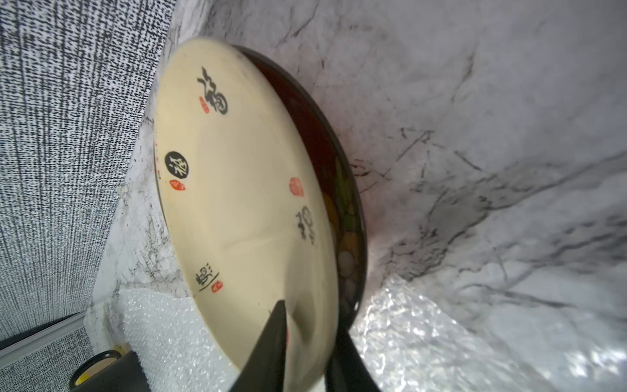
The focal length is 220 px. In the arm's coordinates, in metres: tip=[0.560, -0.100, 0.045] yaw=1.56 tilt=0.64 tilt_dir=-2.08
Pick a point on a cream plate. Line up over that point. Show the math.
Cream plate: at (237, 189)
Spot straight below the gripper: (336, 281)
Error right in the picture ≈ -0.052 m
Error up in the picture ≈ 0.045 m
Picture right, in the arm's axes = (cos(yaw), sin(yaw)) = (cos(1.56), sin(1.56)) = (0.011, 1.000)
Picture up, in the arm's axes = (-sin(yaw), cos(yaw)) = (-1.000, 0.011)
Move = error right × picture right + error up × picture up = -0.052 × (0.011, 1.000) + 0.045 × (-1.000, 0.011) = (-0.046, -0.052) m
New position = tip + move = (0.560, -0.100) + (-0.046, -0.052) = (0.514, -0.152) m
Length of the move = √((-0.046)² + (-0.052)²) = 0.069 m
Lined up already (within 0.02 m)? 0.069 ≥ 0.02, so no
